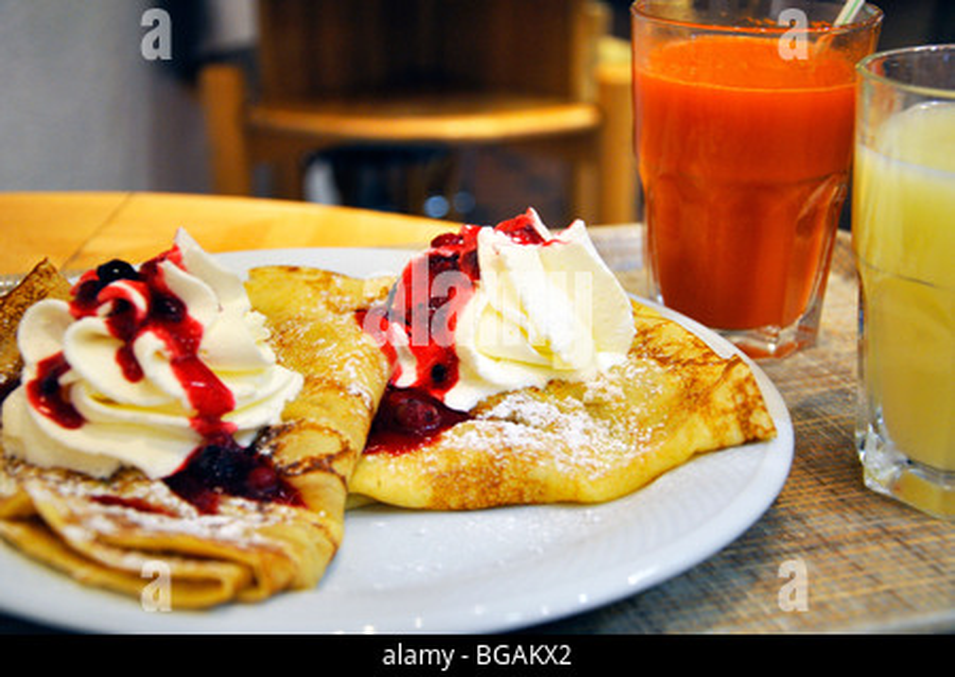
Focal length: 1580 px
Q1. The spot at 905,158 or the glass base at pixel 771,340, which one's closer?
A1. The spot at 905,158

Q2. When you look at this photo, can you tell me which of the two, the orange liquid at pixel 741,175 or the crepe at pixel 582,431, is positioned farther away from the camera that took it?
A2. The orange liquid

Q3. Quick one: the spot at 726,83 nearer the lens than the spot at 501,495? Write 1 for yes and 0 for no.
A3. 0

